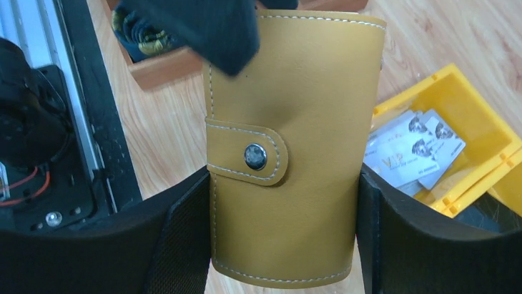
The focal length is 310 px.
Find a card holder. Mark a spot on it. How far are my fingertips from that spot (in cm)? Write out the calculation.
Where the fingertips would meet: pixel (288, 169), depth ≈ 14.9 cm
Card holder: pixel (286, 95), depth ≈ 10.6 cm
Forward = object depth − fingertip depth = 10.6 − 14.9 = -4.3 cm
Right of the fingertips ≈ 0.1 cm
Down from the fingertips ≈ -3.1 cm
Distance = √(forward² + right² + down²) = √((-4.3)² + 0.1² + (-3.1)²) = 5.3 cm
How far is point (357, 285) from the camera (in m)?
0.329
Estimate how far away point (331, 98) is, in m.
0.107
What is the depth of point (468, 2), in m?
0.518
